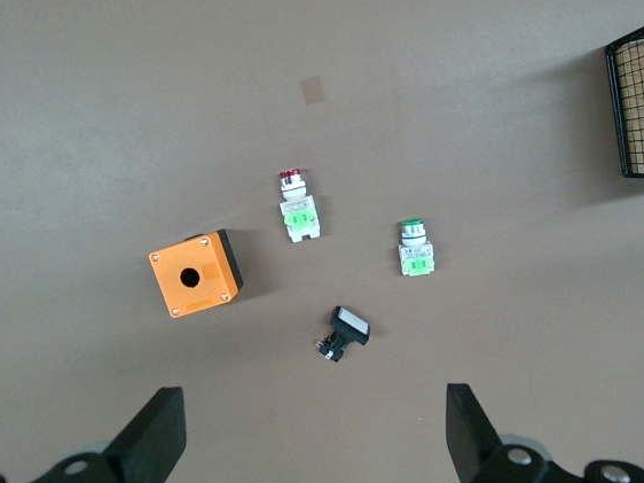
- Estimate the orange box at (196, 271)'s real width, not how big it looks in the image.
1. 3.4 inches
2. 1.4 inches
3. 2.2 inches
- 1
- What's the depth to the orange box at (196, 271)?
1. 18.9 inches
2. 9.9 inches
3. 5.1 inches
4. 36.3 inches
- 1
